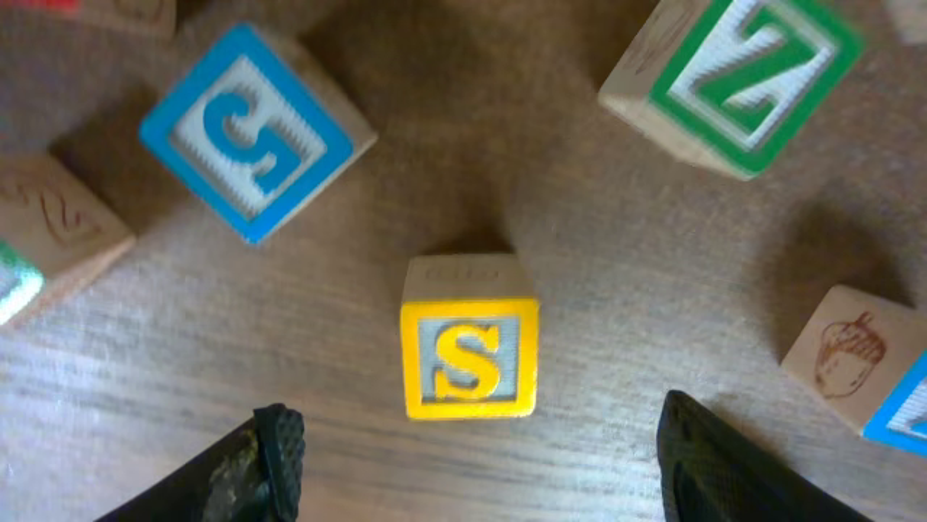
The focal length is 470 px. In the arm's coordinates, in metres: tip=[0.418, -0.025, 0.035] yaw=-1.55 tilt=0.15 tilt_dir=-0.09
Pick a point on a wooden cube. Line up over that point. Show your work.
Wooden cube: at (858, 354)
Going straight down, the gripper lands at: (459, 391)
Offset right in the image ≈ 0.102 m
Offset up in the image ≈ 0.003 m
Image right, in the arm's axes = (cos(yaw), sin(yaw)) = (cos(-1.55), sin(-1.55)) = (0.021, -1.000)
Image up, in the arm's axes = (-sin(yaw), cos(yaw)) = (1.000, 0.021)
Move = offset right × image right + offset up × image up = 0.102 × (0.021, -1.000) + 0.003 × (1.000, 0.021) = (0.005, -0.102) m
Goal = tip + move = (0.418, -0.025) + (0.005, -0.102) = (0.423, -0.127) m
Length of the move = √(0.005² + (-0.102)²) = 0.102 m
Lined up to begin with (within 0.02 m)? 0.102 ≥ 0.02, so no
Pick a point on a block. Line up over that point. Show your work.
Block: at (255, 129)
Going straight down, the gripper lands at: (459, 391)
Offset right in the image ≈ -0.039 m
Offset up in the image ≈ 0.058 m
Image right, in the arm's axes = (cos(yaw), sin(yaw)) = (cos(-1.55), sin(-1.55)) = (0.021, -1.000)
Image up, in the arm's axes = (-sin(yaw), cos(yaw)) = (1.000, 0.021)
Move = offset right × image right + offset up × image up = -0.039 × (0.021, -1.000) + 0.058 × (1.000, 0.021) = (0.057, 0.040) m
Goal = tip + move = (0.418, -0.025) + (0.057, 0.040) = (0.475, 0.015) m
Length of the move = √(0.057² + 0.040²) = 0.070 m
Lined up to begin with (within 0.02 m)? 0.070 ≥ 0.02, so no
